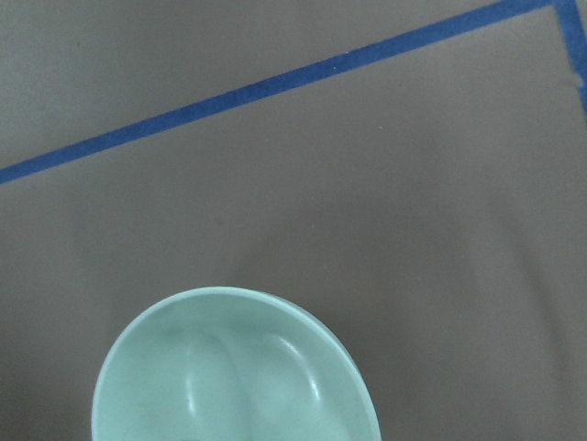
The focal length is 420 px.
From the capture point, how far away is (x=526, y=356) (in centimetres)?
20.8

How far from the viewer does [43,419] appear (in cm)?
27.4

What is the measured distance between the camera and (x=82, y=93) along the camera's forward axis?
0.267 meters

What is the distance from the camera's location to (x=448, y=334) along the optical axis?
0.710 ft

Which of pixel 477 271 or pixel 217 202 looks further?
pixel 217 202

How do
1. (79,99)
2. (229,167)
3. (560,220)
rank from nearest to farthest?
(560,220) < (229,167) < (79,99)

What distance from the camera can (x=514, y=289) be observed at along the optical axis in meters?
0.209

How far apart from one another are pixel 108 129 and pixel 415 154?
0.605ft

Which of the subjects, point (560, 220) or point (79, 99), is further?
point (79, 99)

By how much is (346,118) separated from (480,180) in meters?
0.076

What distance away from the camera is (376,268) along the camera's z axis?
22.5 centimetres

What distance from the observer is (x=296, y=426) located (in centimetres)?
22.3

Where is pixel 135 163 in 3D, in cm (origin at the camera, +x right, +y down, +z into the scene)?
(-9.7, -3.4, 25.8)

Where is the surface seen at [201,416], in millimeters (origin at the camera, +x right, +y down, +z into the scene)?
(-51, 108, 232)

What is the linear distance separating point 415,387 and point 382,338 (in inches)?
1.16

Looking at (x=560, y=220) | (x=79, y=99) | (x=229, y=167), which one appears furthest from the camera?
(x=79, y=99)

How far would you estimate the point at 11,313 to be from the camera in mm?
280

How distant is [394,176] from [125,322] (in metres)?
0.182

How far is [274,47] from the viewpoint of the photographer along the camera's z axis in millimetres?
237

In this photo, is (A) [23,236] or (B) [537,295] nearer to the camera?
(B) [537,295]

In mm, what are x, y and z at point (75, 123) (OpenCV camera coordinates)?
(-139, -60, 268)

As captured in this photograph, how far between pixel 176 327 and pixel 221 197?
7.6cm

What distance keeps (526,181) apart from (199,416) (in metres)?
0.210
